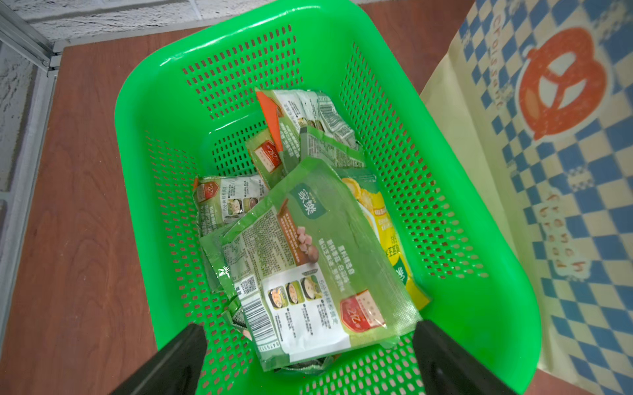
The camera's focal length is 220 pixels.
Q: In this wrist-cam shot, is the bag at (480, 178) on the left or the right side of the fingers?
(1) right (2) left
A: 1
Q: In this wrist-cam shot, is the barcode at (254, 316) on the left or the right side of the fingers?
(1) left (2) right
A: 1
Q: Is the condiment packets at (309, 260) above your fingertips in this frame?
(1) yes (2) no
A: 1
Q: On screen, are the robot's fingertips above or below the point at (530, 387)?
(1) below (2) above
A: 2
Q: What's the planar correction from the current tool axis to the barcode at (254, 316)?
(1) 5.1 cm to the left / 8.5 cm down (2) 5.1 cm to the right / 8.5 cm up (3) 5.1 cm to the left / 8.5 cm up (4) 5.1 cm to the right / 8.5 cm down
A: 1
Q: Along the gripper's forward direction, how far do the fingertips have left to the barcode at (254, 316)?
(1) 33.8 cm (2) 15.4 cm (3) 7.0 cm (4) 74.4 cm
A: 3
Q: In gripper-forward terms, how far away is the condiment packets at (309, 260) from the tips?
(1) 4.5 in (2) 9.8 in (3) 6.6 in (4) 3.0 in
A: 4
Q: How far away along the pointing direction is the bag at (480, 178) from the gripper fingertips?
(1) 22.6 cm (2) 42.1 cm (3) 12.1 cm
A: 3
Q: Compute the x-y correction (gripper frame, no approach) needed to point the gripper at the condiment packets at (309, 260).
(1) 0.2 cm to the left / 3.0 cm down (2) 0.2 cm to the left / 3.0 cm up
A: 1
